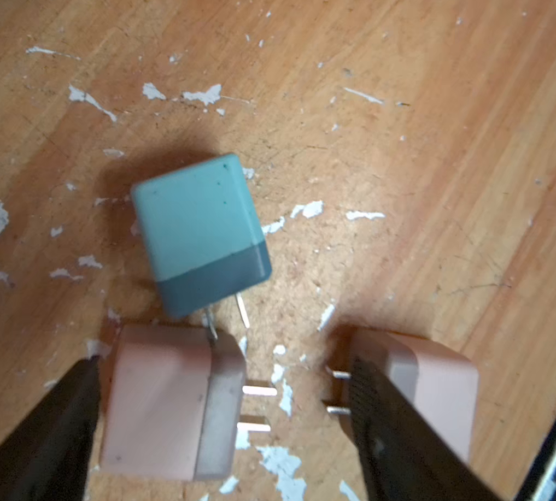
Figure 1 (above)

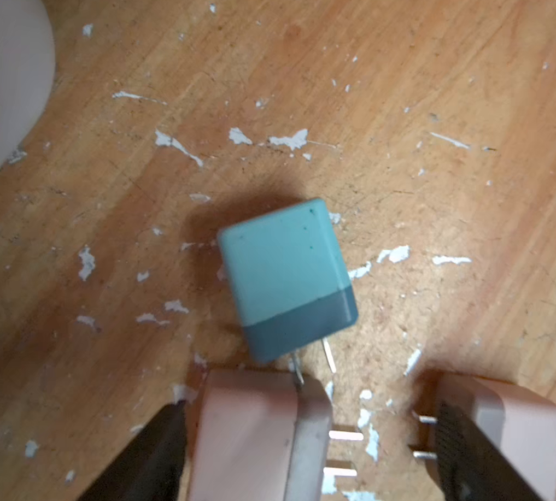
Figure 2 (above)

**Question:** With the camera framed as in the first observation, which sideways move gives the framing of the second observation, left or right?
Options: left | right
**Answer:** left

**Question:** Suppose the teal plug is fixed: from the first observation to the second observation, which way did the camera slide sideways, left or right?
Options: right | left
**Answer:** left

